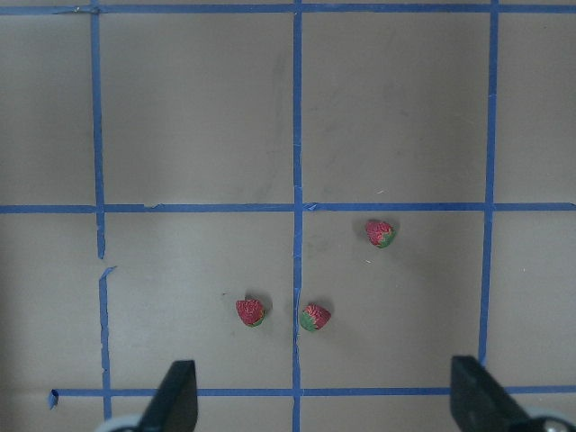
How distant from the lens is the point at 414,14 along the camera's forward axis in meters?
0.490

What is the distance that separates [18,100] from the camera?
49.7 cm

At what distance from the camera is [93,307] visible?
0.523 metres

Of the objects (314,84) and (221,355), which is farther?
(221,355)

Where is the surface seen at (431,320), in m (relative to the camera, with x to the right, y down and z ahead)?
(0.180, 0.131, 0.528)

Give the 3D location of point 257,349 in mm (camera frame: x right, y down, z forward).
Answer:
(-40, 168, 531)

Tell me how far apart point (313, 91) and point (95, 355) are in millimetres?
427

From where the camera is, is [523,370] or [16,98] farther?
[523,370]

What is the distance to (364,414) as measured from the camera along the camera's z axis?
0.541 meters

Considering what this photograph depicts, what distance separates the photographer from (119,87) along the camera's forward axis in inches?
19.55

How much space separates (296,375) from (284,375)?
15 millimetres

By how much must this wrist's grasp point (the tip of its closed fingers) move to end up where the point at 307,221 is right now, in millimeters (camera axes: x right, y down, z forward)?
(10, -52, 355)

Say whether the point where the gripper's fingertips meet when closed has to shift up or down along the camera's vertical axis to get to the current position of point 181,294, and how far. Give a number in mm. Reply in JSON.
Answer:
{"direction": "down", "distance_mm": 39}

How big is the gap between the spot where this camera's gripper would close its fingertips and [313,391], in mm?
412

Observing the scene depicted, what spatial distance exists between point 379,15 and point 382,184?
0.647ft

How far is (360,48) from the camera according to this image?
0.493 meters

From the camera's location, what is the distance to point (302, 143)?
1.657ft

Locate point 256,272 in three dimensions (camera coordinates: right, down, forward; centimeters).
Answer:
(-4.1, 6.9, 52.1)

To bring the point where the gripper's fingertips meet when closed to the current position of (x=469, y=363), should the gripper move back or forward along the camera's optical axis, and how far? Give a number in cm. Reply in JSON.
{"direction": "back", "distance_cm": 2.4}

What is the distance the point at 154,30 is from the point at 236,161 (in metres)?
0.180

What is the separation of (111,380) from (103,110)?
338mm

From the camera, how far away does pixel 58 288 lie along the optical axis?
0.520m

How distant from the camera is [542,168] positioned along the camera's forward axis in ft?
1.669

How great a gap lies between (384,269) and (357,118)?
18.9 cm
